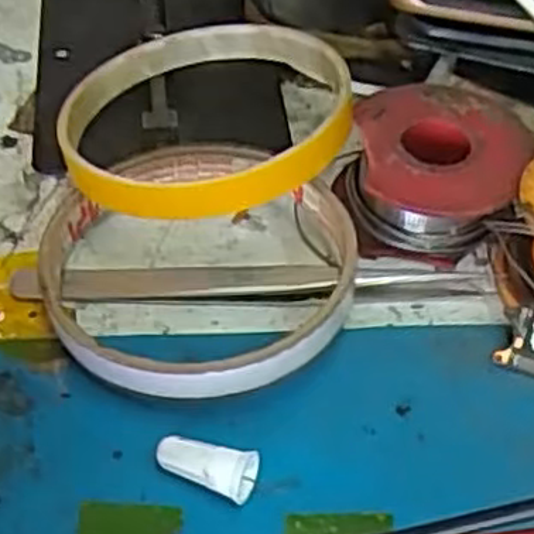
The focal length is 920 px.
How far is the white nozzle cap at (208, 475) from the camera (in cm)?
20.8
